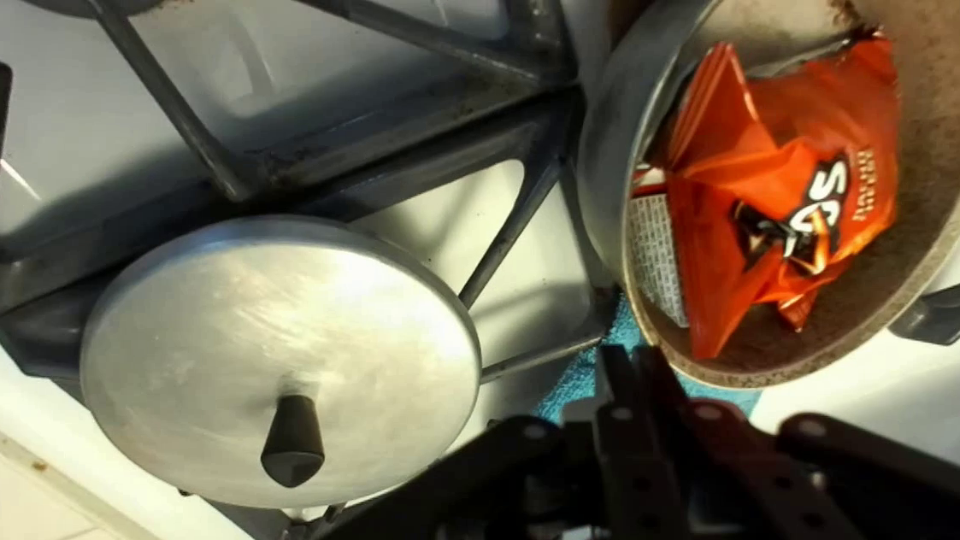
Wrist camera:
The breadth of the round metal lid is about 5.9 inches.
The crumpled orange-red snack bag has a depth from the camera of 8.1 inches.
